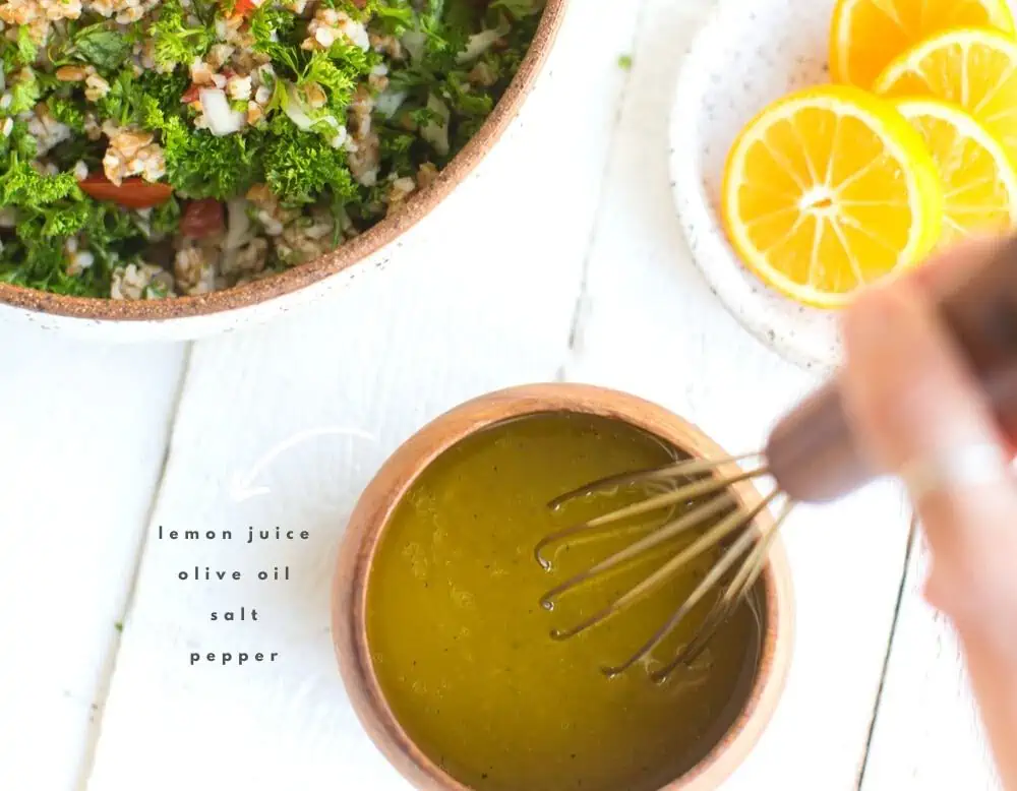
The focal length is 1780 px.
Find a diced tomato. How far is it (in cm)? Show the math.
Location: (126, 191)
Endpoints: (77, 184), (171, 195)
Size in the image = sqrt((171 - 77)**2 + (195 - 184)**2) = 95 px
Actual size ~ 2.4 cm
Distance = focal length * actual size / size in the image = 1780 * 2.4 / 95 = 45.0 cm
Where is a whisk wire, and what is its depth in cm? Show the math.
Location: (644, 508)
Endpoints: (534, 549), (764, 468)
Size in the image = sqrt((764 - 534)**2 + (549 - 468)**2) = 244 px
Actual size ~ 6.0 cm
Distance = focal length * actual size / size in the image = 1780 * 6.0 / 244 = 43.8 cm
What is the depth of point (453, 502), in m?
0.452
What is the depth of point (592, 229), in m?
0.507
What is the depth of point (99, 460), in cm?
49.6
